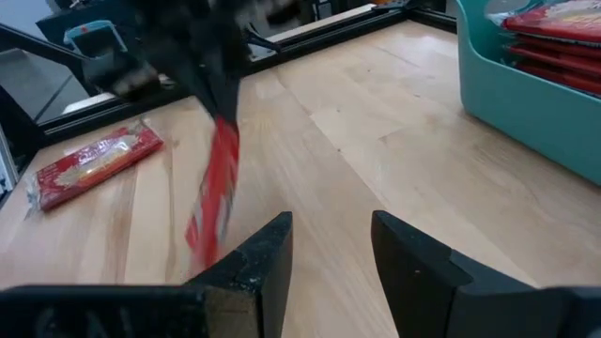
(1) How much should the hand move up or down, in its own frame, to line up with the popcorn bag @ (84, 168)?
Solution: Down 3.2 in
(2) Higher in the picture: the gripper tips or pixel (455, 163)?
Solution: Pixel (455, 163)
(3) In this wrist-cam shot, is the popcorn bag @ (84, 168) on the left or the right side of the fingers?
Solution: Left
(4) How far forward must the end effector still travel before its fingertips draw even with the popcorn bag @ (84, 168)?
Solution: About 10.9 in
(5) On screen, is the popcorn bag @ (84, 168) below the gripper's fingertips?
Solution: No
